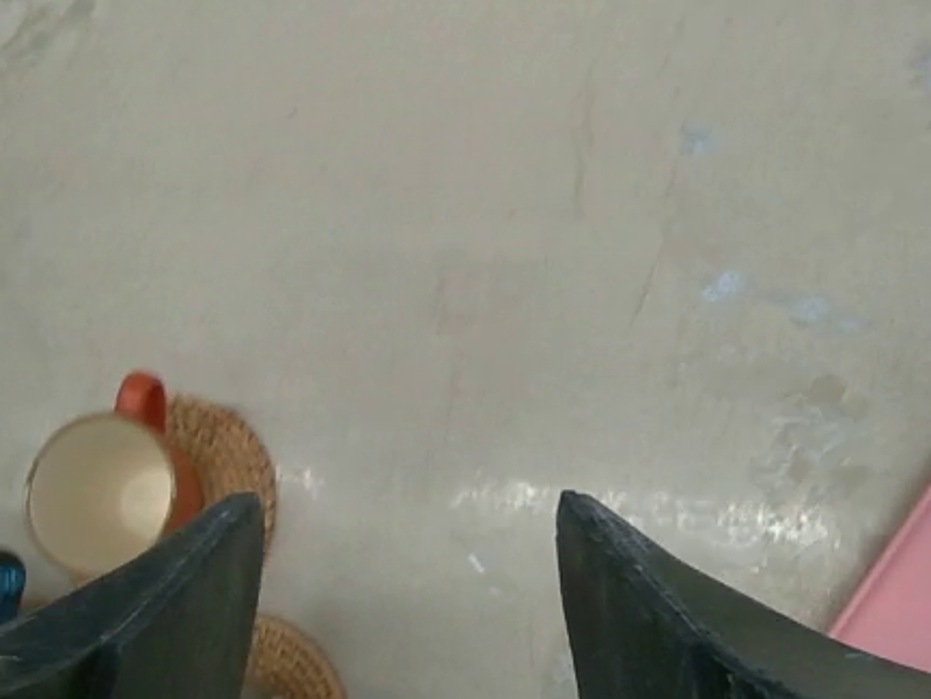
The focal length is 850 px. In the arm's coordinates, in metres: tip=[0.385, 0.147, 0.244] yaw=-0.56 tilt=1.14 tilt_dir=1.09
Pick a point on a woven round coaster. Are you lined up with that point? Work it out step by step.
Woven round coaster: pixel (289, 665)
Where the gripper would land if it went straight down: (501, 585)
Gap right in the picture ~ -0.091 m
Gap up in the picture ~ -0.034 m
Picture right, in the arm's axes = (cos(yaw), sin(yaw)) = (cos(-0.56), sin(-0.56)) = (0.847, -0.531)
Picture up, in the arm's axes = (-sin(yaw), cos(yaw)) = (0.531, 0.847)
Move = gap right * picture right + gap up * picture up = -0.091 * (0.847, -0.531) + (-0.034) * (0.531, 0.847) = (-0.095, 0.020) m
New position = tip + move = (0.385, 0.147) + (-0.095, 0.020) = (0.290, 0.167) m
Length of the move = sqrt((-0.095)**2 + 0.020**2) = 0.097 m
Lined up (within 0.02 m)? 0.097 >= 0.02, so no
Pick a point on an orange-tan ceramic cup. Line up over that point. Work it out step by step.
Orange-tan ceramic cup: pixel (110, 484)
Where the gripper would land if it went straight down: (501, 585)
Gap right in the picture ~ -0.147 m
Gap up in the picture ~ 0.037 m
Picture right, in the arm's axes = (cos(yaw), sin(yaw)) = (cos(-0.56), sin(-0.56)) = (0.847, -0.531)
Picture up, in the arm's axes = (-sin(yaw), cos(yaw)) = (0.531, 0.847)
Move = gap right * picture right + gap up * picture up = -0.147 * (0.847, -0.531) + 0.037 * (0.531, 0.847) = (-0.105, 0.109) m
New position = tip + move = (0.385, 0.147) + (-0.105, 0.109) = (0.280, 0.256) m
Length of the move = sqrt((-0.105)**2 + 0.109**2) = 0.151 m
Lined up to begin with (within 0.02 m)? 0.151 >= 0.02, so no
